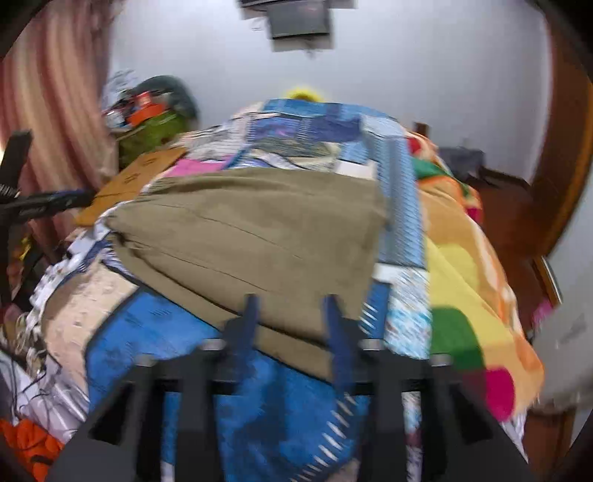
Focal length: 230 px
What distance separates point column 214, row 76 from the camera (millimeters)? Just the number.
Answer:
1299
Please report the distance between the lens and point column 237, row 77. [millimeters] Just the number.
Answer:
1301
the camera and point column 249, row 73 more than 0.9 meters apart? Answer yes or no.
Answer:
Yes.
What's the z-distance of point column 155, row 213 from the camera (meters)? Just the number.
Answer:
0.268
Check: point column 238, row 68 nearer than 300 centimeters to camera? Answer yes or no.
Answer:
Yes.
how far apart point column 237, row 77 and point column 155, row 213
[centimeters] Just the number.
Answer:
158.1
